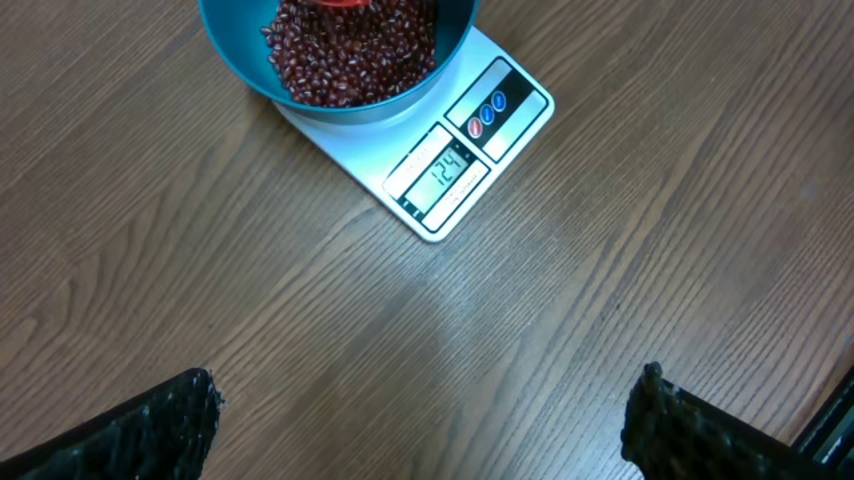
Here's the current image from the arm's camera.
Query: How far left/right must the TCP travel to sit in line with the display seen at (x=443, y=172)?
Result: The side offset from the fingertips to the display seen at (x=443, y=172) works out to 0.4 in to the right.
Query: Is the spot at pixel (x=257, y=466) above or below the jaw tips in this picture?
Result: In the picture, the spot at pixel (x=257, y=466) is below the jaw tips.
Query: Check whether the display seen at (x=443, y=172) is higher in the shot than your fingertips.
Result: Yes.
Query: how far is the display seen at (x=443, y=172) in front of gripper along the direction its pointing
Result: Looking down the gripper's axis, the fingertips are behind the display seen at (x=443, y=172) by 9.7 in.
